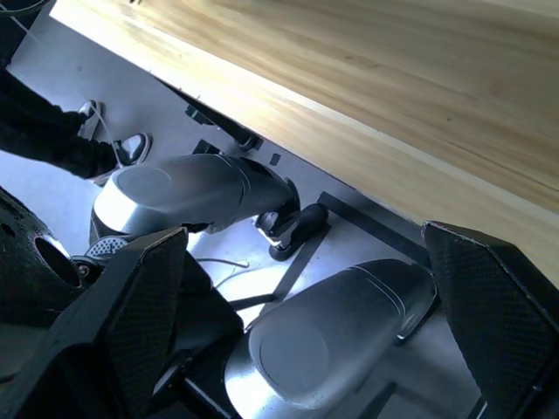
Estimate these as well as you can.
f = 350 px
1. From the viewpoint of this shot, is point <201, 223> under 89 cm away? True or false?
true
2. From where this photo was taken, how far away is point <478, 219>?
~26.1 cm
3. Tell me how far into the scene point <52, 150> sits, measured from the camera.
~114.4 cm
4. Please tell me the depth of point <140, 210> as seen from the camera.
~35.6 cm
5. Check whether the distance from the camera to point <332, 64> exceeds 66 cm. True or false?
false
